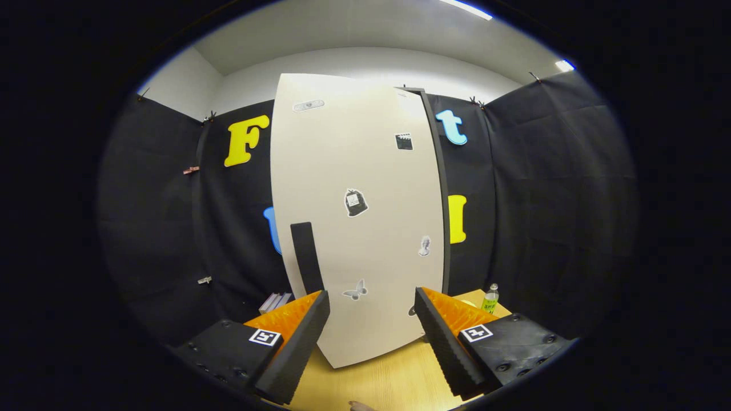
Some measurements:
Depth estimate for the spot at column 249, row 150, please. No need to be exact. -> Approx. 0.72 metres
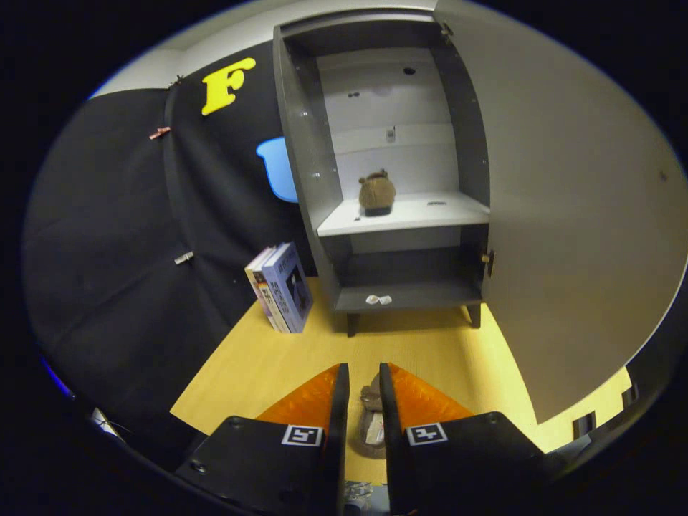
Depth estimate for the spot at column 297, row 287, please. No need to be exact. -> Approx. 0.63 metres
